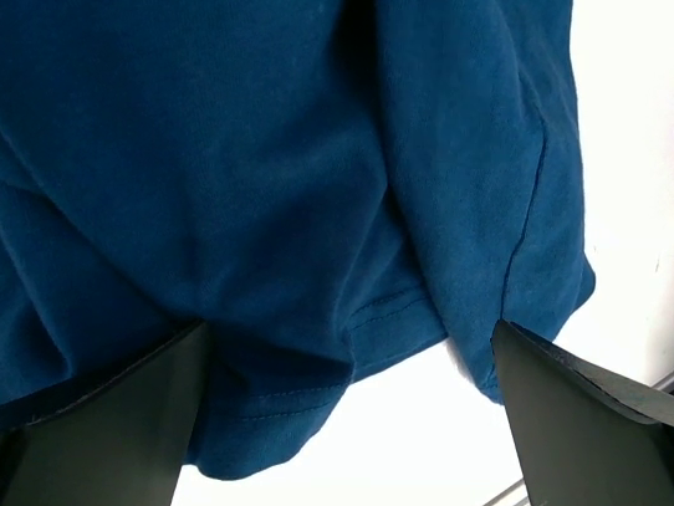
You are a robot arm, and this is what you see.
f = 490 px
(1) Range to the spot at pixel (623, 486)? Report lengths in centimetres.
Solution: Maybe 7.5 cm.
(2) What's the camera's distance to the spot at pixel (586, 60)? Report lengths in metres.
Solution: Maybe 0.184 m.
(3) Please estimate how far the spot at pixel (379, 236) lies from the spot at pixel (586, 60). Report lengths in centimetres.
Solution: Roughly 11.3 cm.
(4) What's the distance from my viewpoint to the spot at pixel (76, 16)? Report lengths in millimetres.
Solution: The spot at pixel (76, 16) sits about 85 mm away.
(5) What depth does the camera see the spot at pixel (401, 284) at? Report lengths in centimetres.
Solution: Approximately 16.2 cm.
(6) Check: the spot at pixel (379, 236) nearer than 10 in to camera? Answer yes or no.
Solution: Yes
